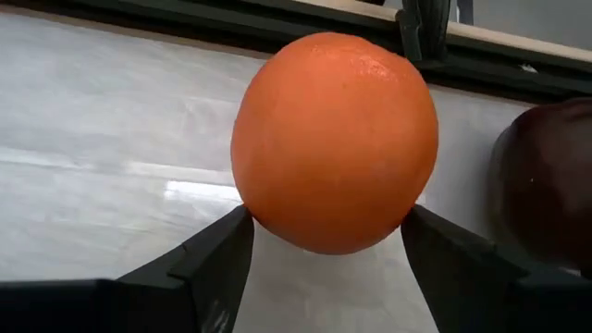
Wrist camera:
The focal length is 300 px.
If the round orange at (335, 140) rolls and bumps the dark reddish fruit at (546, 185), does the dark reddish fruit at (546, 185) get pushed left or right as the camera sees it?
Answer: right
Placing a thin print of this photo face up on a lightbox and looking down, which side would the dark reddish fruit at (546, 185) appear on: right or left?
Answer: right
